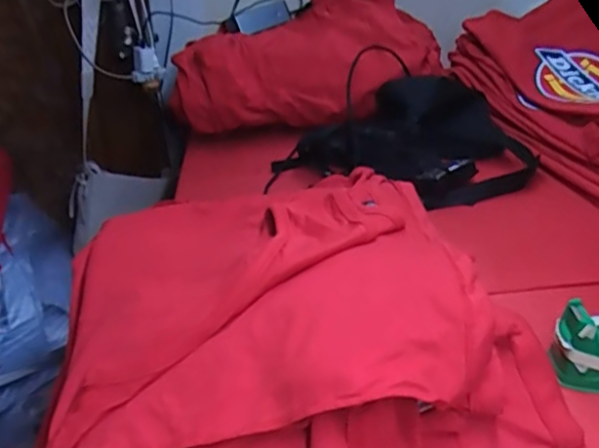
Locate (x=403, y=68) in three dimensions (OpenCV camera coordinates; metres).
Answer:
(0.187, -0.280, 1.089)

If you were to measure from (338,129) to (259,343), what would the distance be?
545 millimetres

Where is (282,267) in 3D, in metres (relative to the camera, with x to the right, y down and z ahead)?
(-0.014, 0.036, 0.504)

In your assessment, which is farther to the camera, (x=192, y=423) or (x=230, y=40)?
(x=230, y=40)

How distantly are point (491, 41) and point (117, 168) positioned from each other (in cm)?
82.4

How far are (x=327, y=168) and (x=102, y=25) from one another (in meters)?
0.554

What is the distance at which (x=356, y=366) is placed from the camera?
41.7 cm

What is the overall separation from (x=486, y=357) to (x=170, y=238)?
1.143 ft

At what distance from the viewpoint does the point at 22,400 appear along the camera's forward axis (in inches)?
47.61

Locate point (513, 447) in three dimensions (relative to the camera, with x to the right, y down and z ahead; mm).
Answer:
(165, 172, 465)

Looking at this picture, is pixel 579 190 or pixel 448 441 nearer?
pixel 448 441

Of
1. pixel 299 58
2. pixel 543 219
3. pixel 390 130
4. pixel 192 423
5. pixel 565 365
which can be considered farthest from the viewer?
pixel 299 58

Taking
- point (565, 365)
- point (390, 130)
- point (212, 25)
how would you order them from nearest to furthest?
point (565, 365)
point (390, 130)
point (212, 25)

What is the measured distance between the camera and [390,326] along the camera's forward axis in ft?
1.446

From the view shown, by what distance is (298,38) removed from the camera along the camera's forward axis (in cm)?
120.3

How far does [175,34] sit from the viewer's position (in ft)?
4.147

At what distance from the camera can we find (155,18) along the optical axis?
3.938 feet

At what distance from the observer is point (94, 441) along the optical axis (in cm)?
44.1

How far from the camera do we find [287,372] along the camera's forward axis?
0.429 metres

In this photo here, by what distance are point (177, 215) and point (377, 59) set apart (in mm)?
525

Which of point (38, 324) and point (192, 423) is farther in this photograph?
point (38, 324)

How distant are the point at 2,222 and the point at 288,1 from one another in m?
0.758

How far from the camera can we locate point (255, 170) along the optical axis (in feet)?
3.295
